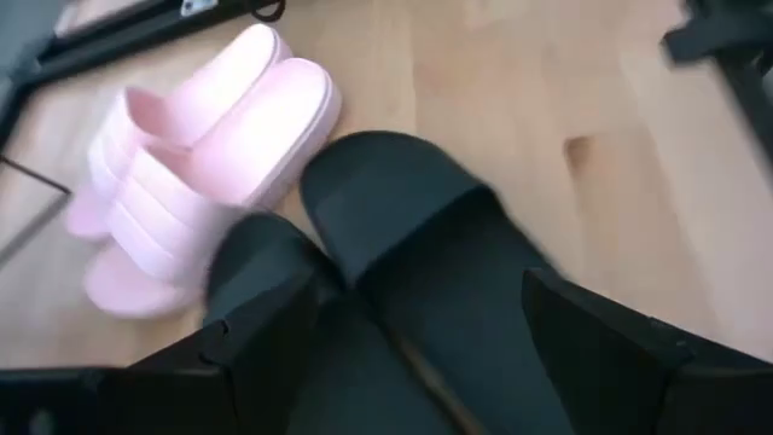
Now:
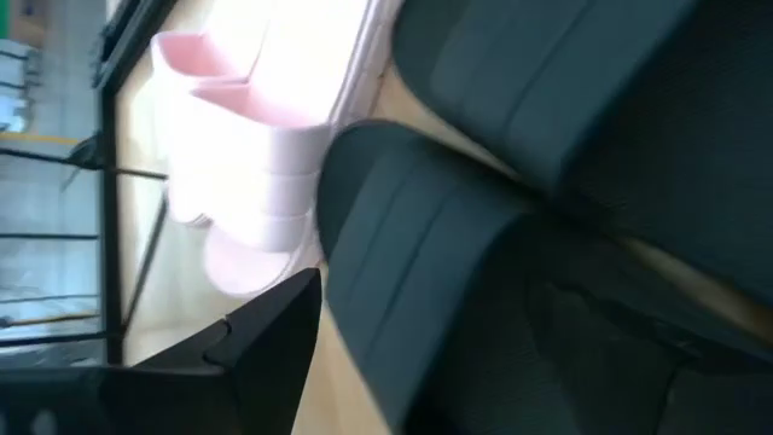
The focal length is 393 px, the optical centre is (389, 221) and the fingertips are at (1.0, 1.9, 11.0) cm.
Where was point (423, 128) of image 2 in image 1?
[305, 231]
